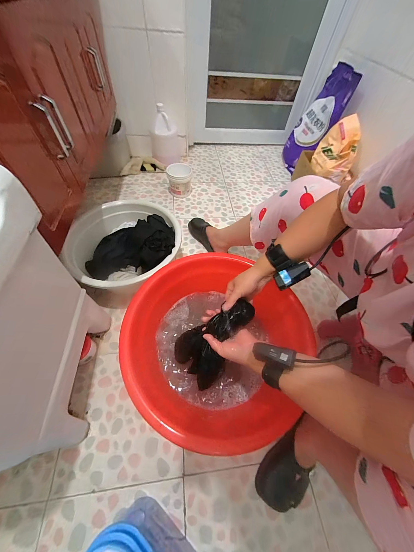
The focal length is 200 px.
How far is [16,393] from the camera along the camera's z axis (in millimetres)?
366

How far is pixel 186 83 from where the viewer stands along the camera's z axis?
105.2 cm

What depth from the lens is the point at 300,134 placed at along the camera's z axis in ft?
3.634

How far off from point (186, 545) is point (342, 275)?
2.238 feet

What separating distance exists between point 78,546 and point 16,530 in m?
0.139

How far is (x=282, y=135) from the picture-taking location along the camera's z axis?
4.308ft

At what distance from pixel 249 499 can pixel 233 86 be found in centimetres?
169.0

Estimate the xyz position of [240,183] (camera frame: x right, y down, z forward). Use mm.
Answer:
(198, -539, 1134)

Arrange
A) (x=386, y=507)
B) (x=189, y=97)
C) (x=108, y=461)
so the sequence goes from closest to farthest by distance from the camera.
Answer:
(x=386, y=507), (x=108, y=461), (x=189, y=97)

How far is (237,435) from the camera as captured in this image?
392 millimetres

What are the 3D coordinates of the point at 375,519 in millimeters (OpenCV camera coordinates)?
(200, 290, 232)

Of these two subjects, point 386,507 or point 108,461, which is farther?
point 108,461

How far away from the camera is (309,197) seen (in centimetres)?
48.0

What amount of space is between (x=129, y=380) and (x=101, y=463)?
25.3cm

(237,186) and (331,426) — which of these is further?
(237,186)

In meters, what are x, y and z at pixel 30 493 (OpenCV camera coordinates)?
(-0.406, 0.500, 0.449)

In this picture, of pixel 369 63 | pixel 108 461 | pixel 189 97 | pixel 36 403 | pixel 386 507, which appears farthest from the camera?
pixel 189 97

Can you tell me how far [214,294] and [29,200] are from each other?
0.540m

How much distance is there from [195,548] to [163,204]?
114.6 centimetres

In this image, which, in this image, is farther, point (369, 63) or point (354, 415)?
point (369, 63)

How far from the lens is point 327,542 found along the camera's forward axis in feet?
1.418

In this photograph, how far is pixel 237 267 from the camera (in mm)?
639

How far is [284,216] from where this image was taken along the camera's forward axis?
0.536 metres
